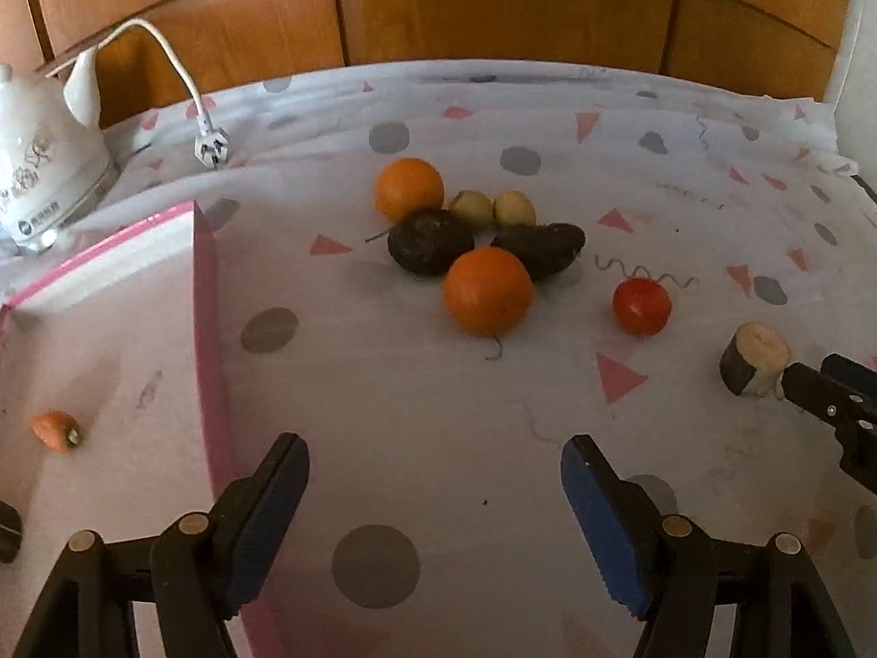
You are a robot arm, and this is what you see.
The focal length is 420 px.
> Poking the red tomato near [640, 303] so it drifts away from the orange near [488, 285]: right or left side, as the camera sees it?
left
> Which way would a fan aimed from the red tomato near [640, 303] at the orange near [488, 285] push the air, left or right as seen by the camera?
left
